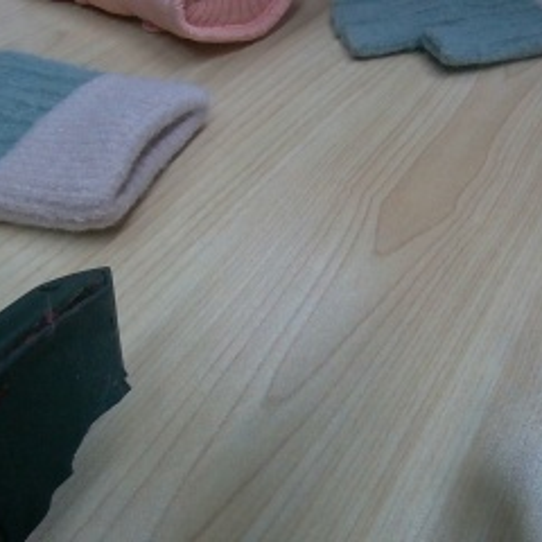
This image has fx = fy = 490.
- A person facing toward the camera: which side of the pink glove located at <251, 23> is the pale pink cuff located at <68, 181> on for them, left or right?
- Right.
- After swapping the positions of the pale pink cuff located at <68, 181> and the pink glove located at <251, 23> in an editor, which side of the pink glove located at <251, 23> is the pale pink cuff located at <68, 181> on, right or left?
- Right.
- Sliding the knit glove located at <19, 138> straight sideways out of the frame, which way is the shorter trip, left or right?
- Left.
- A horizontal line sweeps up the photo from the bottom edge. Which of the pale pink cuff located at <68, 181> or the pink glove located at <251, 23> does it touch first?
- The pale pink cuff.
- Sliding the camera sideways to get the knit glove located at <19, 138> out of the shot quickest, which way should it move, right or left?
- Right.
